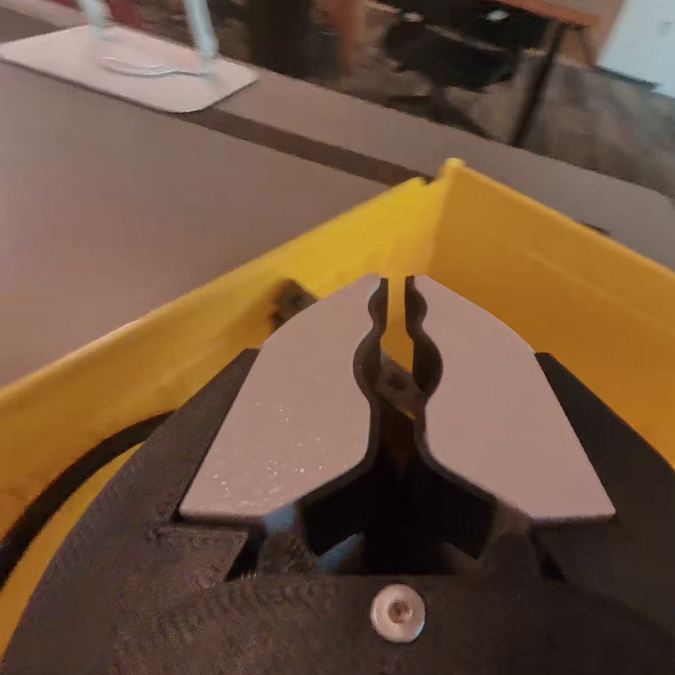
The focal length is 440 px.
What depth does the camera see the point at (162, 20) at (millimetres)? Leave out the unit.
2702
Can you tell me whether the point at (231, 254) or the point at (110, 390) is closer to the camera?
point at (110, 390)
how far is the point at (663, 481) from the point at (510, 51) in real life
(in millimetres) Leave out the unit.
2069
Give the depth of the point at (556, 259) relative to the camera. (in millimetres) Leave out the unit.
229
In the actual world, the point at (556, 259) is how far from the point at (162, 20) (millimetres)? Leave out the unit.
3305
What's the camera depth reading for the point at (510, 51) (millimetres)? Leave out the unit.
1628
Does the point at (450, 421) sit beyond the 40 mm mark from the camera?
Yes
